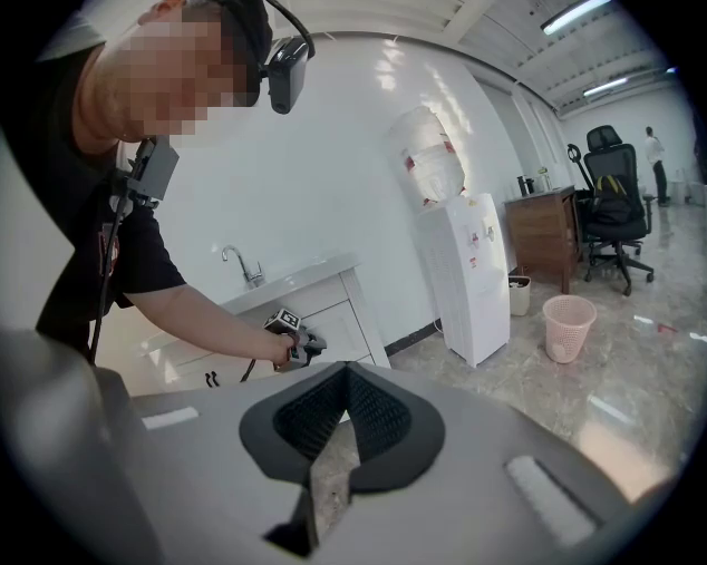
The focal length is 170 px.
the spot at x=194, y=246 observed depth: 0.78 m.
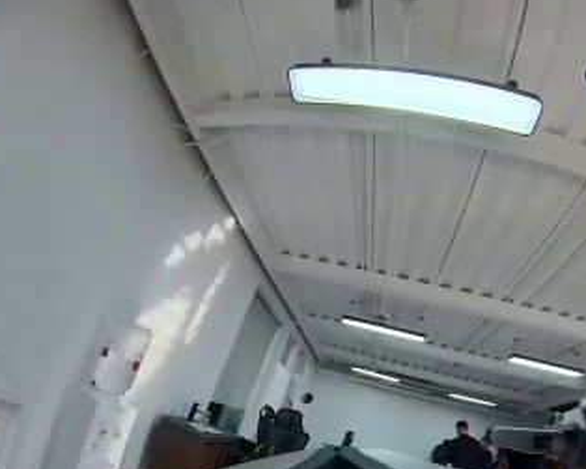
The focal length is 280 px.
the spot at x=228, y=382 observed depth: 3.42 m.
